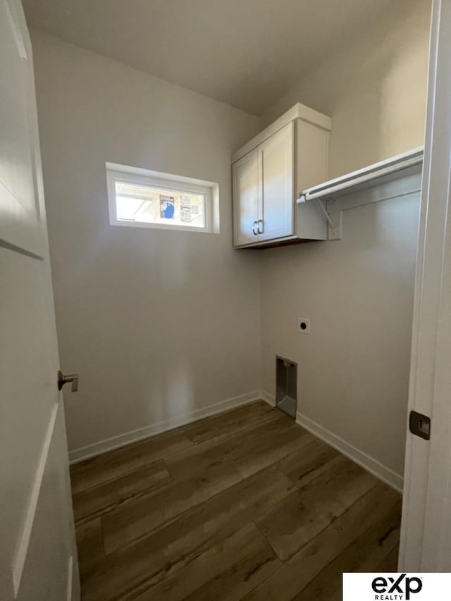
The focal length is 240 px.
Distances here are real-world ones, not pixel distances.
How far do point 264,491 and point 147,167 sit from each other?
2.46 meters

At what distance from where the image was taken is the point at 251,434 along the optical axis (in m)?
2.09

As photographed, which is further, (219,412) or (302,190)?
(219,412)

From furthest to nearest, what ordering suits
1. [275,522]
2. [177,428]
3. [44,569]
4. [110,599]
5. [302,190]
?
[177,428], [302,190], [275,522], [110,599], [44,569]

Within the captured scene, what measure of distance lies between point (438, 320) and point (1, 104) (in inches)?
44.3

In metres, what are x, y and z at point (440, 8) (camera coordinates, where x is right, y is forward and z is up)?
(0.53, 0.60, 0.73)

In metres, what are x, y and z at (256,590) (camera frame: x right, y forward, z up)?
(0.14, 1.07, -1.28)

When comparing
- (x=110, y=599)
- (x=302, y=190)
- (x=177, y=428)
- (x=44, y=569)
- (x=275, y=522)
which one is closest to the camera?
(x=44, y=569)

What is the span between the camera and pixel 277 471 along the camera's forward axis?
66.8 inches

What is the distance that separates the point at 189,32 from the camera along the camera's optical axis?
1.55 m

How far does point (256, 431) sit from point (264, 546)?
899 mm

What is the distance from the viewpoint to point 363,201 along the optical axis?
63.2 inches

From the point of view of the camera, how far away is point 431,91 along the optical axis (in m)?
0.63

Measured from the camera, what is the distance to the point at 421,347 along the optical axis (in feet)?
2.20

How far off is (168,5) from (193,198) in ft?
3.79

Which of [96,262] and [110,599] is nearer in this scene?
[110,599]

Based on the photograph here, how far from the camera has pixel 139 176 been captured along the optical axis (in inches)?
78.6

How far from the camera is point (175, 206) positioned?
7.23ft

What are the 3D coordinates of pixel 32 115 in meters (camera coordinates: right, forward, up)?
(-0.67, 0.85, 0.64)

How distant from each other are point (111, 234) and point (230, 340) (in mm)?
1416

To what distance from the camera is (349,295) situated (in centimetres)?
176

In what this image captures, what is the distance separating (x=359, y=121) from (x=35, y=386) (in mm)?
2224
